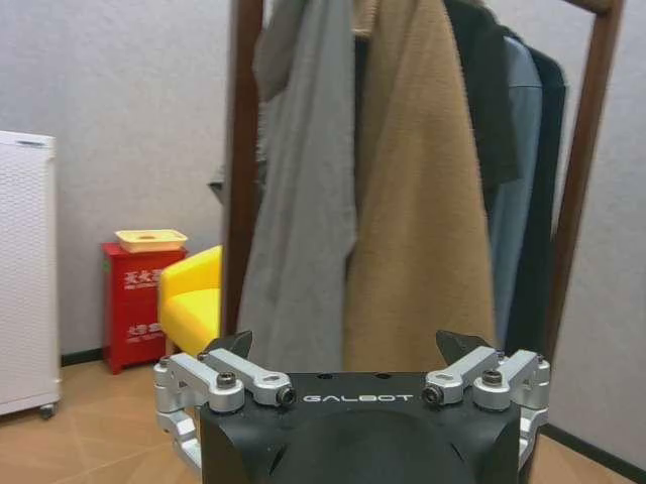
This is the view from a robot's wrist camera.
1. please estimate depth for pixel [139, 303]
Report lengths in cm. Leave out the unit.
183.0
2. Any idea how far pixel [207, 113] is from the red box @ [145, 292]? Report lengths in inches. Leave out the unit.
37.7
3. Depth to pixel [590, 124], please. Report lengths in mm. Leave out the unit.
694
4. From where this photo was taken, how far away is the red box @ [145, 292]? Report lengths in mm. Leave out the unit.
1836
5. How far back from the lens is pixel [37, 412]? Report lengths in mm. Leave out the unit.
1531
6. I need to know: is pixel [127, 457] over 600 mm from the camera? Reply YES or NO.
YES
